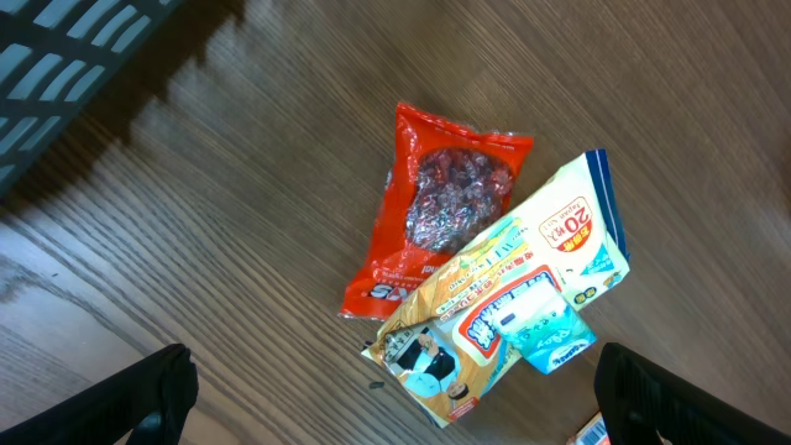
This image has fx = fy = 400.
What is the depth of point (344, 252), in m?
0.31
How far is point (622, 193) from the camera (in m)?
0.34
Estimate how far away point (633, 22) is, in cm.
31.7
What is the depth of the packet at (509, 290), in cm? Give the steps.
Actual span ≈ 20.1 cm
Opposite edges: (402, 384), (614, 201)
Span in the image = √((614 − 402)² + (384 − 201)²) = 280 px
Distance = focal length × actual span ÷ span in the image = 400 × 20.1 ÷ 280 = 28.7 cm
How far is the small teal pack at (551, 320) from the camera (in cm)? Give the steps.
Actual span ≈ 4.9 cm
Opposite edges: (519, 349), (570, 305)
Span in the image = √((570 − 519)² + (349 − 305)²) = 67 px
Distance = focal length × actual span ÷ span in the image = 400 × 4.9 ÷ 67 = 29.3 cm
